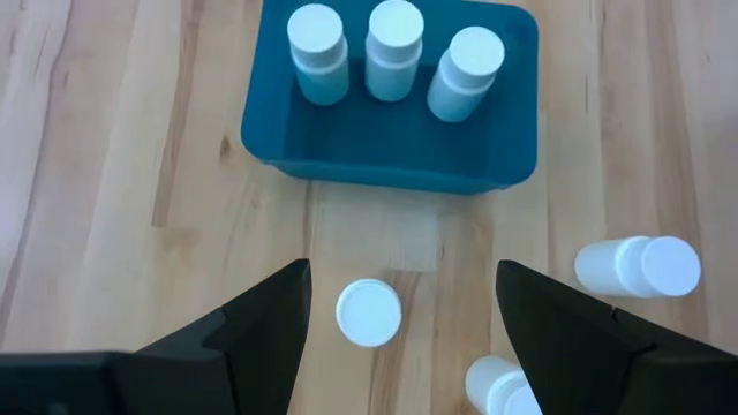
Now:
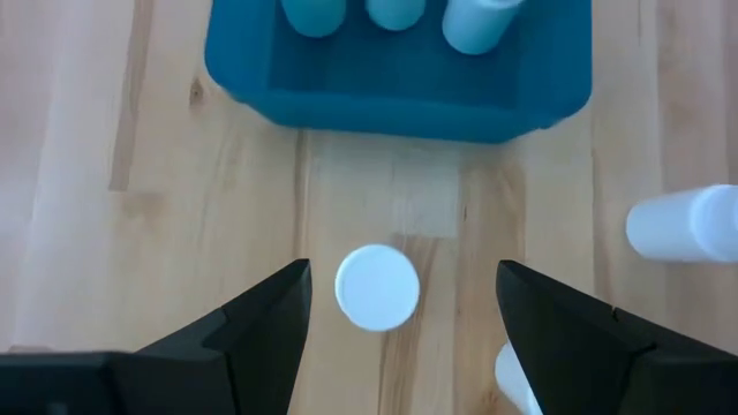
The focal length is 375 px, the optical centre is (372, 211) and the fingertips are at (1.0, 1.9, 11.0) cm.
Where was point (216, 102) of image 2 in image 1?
[241, 155]
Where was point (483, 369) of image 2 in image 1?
[456, 381]
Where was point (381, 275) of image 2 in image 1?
[373, 302]
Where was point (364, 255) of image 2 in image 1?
[360, 287]
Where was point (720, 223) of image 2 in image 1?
[637, 267]
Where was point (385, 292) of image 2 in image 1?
[376, 315]
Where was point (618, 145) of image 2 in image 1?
[569, 198]
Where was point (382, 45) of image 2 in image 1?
[377, 112]
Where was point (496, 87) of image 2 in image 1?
[469, 149]
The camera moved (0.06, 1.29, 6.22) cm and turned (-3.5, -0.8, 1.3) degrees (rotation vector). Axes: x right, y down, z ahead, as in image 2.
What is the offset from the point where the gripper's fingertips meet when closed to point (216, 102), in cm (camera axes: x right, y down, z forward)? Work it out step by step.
Same point in image 1: (241, 155)
Lens distortion: small
With the camera's turn undone = (241, 155) rotated by (3.5, 0.8, -1.3) degrees = (244, 135)
Parallax in y = 135 - 102 = 33 px
Pixels from centre = 135 - 211 = -76 px
Depth = (focal length · move down - pixels from centre · move ahead) / parallax = (375 · 1.29 - (-76) · 6.22) / 33 = (483.75 - (-472.72)) / 33 = 956.47 / 33 = 29.0 cm
Right of the camera ≈ -12.2 cm
Down from the camera ≈ -8.5 cm
From the fingertips = (right, down, depth) - fingertips = (-12.2, -8.5, 29.0) - (1.0, 1.9, 11.0) = (-13.2, -10.4, 18.0) cm
Between the fingers? no
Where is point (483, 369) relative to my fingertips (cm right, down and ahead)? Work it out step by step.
Same point in image 1: (456, 381)
Lens distortion: small
With the camera's turn undone = (456, 381) rotated by (3.5, 0.8, -1.3) degrees = (463, 353)
Parallax in x = 463 - 483 = -20 px
Pixels from centre = 463 - 372 = 91 px
Depth = (focal length · move right - pixels from centre · move ahead) / parallax = (375 · 0.06 - 91 · 6.22) / (-20) = (22.5 - 566.02) / (-20) = -543.52 / (-20) = 27.2 cm
Right of the camera = (x - centre x) · depth / focal length = (483 - 372) · 27.2 / 375 = 8.1 cm
Down from the camera = (y - centre y) · depth / focal length = (369 - 211) · 27.2 / 375 = 11.5 cm
From the fingertips = (right, down, depth) - fingertips = (8.1, 11.5, 27.2) - (1.0, 1.9, 11.0) = (7.1, 9.6, 16.2) cm
Between the fingers? no
